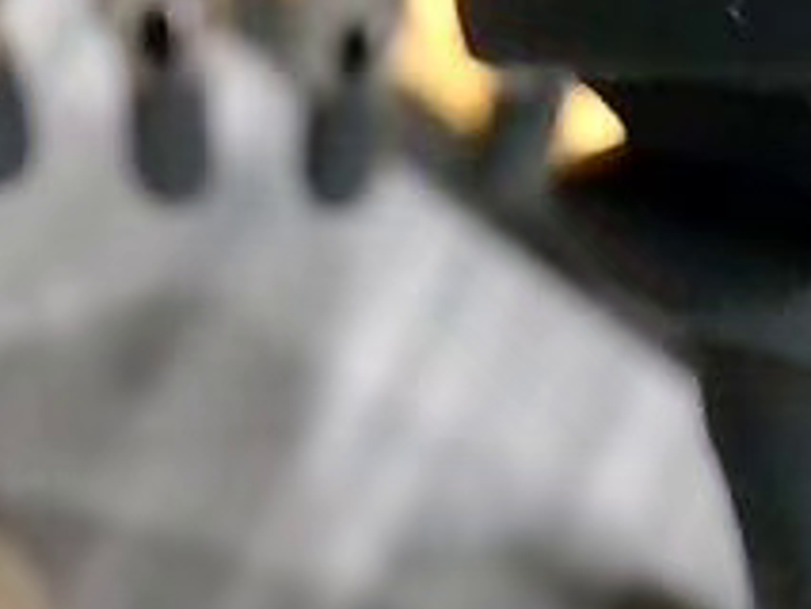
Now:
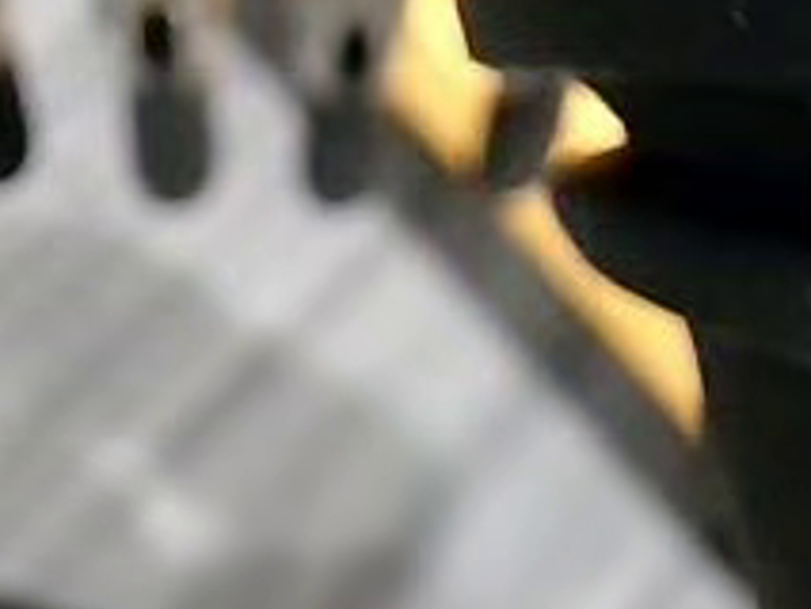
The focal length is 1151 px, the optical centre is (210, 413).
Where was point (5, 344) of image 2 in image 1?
out of view
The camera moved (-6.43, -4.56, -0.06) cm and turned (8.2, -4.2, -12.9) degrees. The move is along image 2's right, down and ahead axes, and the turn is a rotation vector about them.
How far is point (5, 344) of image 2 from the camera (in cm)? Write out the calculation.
In image 1: out of view, so can't triangulate
Depth ≈ 51.9 cm
